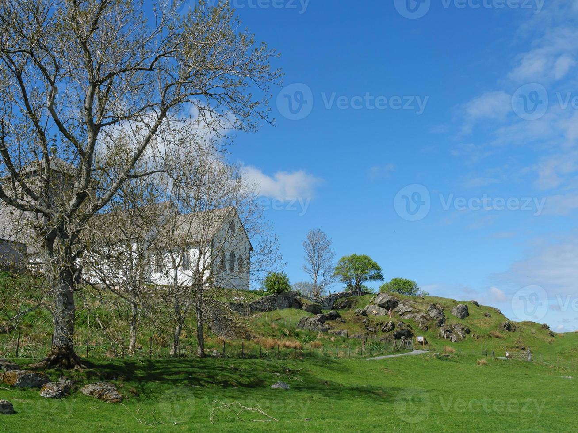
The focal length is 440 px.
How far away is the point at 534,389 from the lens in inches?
1180

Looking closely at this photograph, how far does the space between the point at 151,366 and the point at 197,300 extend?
15.2 feet

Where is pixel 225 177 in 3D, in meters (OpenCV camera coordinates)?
(-4.61, -2.83, 31.95)

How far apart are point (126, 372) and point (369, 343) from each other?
34.6 metres

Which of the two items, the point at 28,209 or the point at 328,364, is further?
the point at 328,364

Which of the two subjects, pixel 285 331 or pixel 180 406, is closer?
pixel 180 406

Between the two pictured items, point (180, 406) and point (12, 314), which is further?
point (12, 314)

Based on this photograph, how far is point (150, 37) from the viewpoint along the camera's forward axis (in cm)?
1912

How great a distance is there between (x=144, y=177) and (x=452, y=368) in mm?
32600

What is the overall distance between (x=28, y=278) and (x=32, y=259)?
2.68 metres

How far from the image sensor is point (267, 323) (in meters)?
48.0

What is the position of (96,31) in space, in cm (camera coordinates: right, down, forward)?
(-842, -808, 1928)

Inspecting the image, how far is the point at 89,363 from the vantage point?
20.0m

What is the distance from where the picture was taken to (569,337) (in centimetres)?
6325

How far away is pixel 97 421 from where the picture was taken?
14.9 m

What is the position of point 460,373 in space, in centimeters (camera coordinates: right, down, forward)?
(1507, 1376, 3878)

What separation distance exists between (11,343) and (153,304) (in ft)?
38.1

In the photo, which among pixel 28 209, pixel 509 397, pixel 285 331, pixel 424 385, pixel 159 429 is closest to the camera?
pixel 159 429

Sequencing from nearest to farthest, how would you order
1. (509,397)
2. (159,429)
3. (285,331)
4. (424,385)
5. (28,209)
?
1. (159,429)
2. (28,209)
3. (509,397)
4. (424,385)
5. (285,331)

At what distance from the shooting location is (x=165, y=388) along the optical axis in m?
19.8

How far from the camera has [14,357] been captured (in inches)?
850

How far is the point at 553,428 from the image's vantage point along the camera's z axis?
669 inches

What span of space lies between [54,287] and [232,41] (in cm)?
1238
